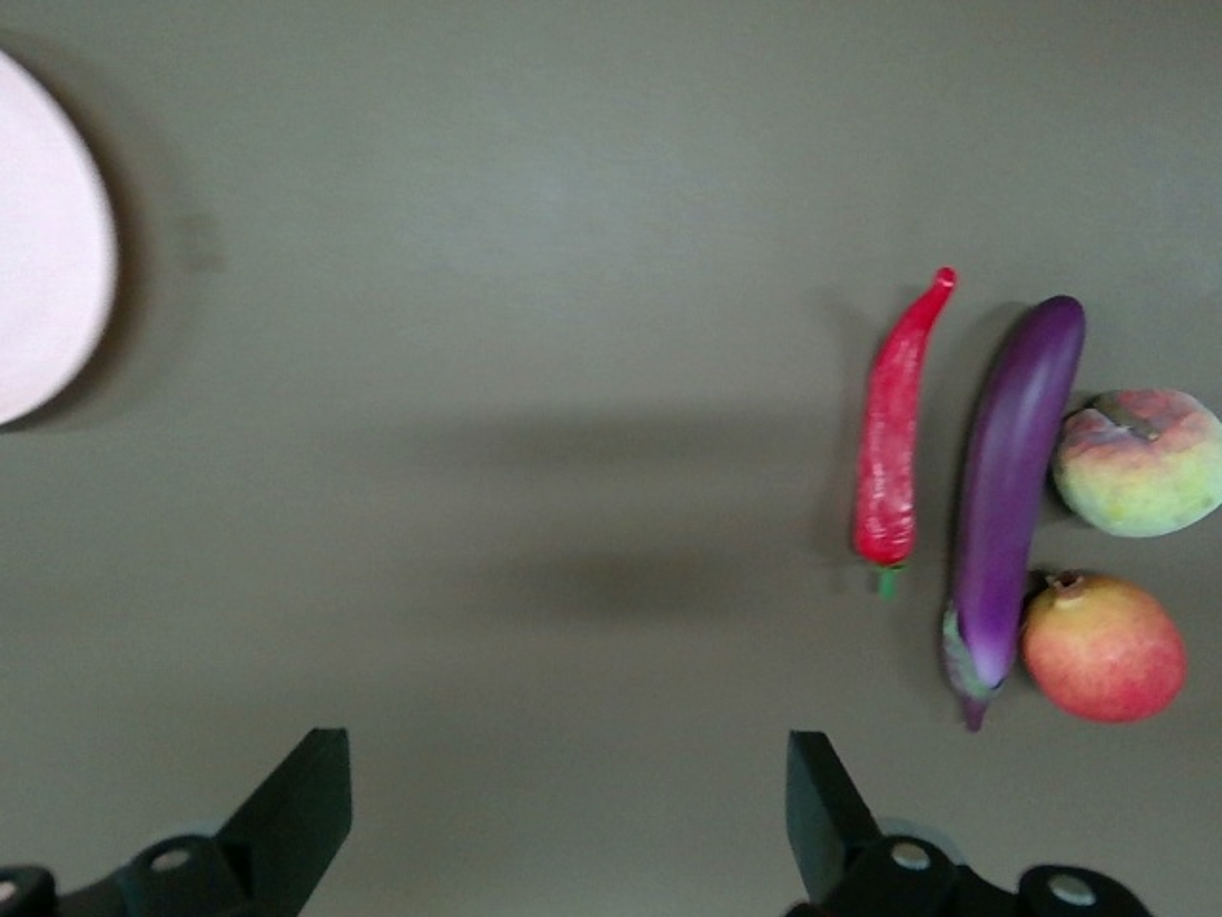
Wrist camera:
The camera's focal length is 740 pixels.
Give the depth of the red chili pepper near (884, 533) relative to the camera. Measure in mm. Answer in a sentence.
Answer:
Seen from the camera, the red chili pepper near (884, 533) lies at a depth of 401 mm.
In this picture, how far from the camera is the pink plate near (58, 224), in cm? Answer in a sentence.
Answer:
The distance from the camera to the pink plate near (58, 224) is 36.6 cm.
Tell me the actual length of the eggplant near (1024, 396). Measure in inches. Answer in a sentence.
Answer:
Based on the photo, the length of the eggplant near (1024, 396) is estimated at 8.8 in.
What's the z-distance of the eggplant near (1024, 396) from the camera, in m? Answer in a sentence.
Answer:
The distance from the camera to the eggplant near (1024, 396) is 0.376 m.
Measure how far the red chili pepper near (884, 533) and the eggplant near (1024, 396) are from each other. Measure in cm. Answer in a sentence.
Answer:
Going straight from the red chili pepper near (884, 533) to the eggplant near (1024, 396) covers 9.9 cm.
